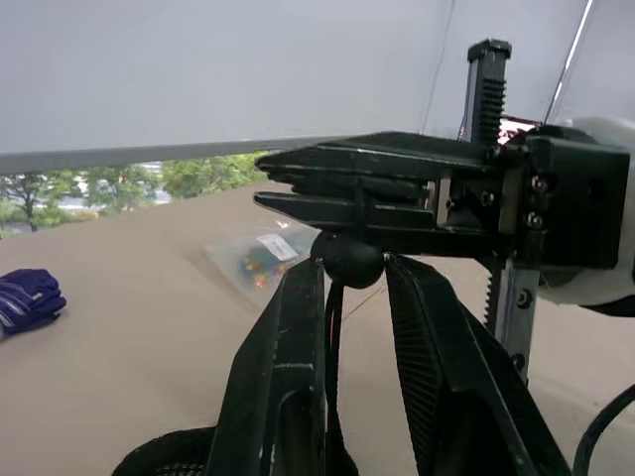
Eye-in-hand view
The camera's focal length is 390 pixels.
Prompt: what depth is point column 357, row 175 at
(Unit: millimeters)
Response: 97

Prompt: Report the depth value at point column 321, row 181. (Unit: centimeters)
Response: 9.9

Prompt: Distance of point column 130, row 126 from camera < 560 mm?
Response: No

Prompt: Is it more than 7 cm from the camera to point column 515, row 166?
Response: Yes

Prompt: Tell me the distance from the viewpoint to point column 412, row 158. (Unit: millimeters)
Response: 99

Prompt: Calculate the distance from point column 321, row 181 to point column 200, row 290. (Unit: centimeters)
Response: 36.2

